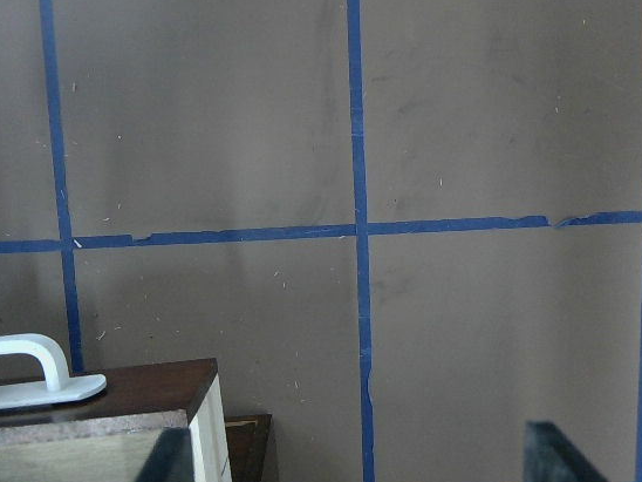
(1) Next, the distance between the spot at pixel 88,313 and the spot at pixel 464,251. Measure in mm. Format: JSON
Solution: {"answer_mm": 318}
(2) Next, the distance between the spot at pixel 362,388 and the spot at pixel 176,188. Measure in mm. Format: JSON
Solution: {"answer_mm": 229}
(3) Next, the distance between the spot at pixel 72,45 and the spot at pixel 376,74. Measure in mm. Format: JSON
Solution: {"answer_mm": 242}
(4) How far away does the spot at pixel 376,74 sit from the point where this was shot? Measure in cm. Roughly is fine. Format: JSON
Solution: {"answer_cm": 43}
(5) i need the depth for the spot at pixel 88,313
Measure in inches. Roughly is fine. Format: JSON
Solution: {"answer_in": 18}
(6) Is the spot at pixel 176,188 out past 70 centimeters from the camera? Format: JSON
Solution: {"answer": false}
